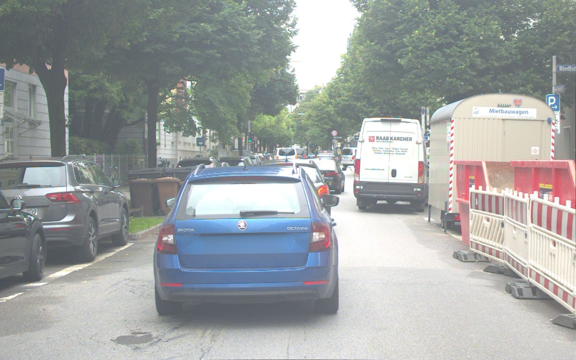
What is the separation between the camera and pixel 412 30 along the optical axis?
34.0m

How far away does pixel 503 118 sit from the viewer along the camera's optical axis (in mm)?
21003

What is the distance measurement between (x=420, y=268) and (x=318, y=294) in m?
5.71

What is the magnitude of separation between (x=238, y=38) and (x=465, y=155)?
35.9 ft

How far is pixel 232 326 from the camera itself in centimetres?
926

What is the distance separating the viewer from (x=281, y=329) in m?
9.02

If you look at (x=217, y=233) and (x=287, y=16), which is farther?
(x=287, y=16)

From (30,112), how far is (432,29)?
43.9 feet

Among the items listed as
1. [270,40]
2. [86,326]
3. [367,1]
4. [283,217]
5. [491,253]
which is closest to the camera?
[283,217]

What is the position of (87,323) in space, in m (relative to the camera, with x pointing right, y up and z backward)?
(-1.86, -1.37, -9.64)

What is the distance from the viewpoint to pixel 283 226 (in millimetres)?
8783

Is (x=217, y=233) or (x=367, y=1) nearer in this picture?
(x=217, y=233)

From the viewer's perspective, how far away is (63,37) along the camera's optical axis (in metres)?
22.1

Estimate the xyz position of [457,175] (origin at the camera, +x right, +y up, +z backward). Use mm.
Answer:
(3536, 20, -21194)

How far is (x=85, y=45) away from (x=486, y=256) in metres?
11.5

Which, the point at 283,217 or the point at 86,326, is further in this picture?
the point at 86,326

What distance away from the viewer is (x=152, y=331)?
9141 mm

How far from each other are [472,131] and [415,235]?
253 centimetres

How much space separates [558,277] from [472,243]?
28.3 feet

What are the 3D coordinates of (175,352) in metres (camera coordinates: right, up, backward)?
(-0.88, -1.39, -8.17)

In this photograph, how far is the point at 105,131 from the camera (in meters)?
51.8

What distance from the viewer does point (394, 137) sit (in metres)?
28.6

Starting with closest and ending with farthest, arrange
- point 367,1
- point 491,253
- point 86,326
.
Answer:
point 86,326, point 491,253, point 367,1
